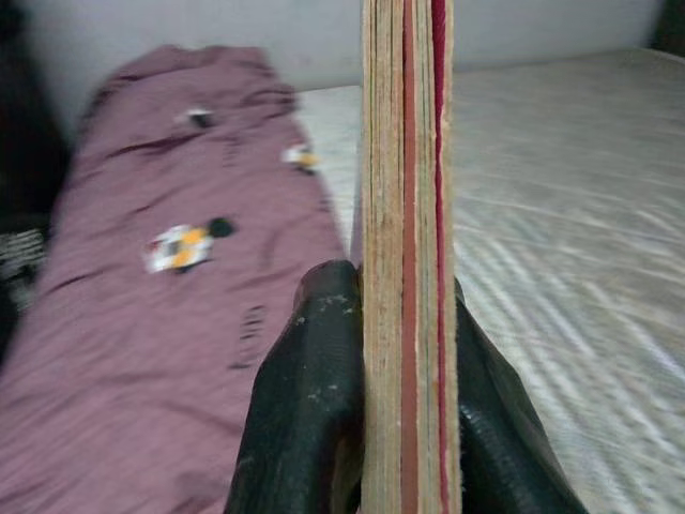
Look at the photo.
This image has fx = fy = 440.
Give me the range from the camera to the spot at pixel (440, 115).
7.2 centimeters.
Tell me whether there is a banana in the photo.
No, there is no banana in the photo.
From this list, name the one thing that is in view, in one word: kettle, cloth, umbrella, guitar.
Cloth
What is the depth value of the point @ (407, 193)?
7.2 centimeters.
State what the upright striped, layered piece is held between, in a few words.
the black gripper fingers
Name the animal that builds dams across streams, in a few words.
the beaver
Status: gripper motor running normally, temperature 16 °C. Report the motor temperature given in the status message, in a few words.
16 °C
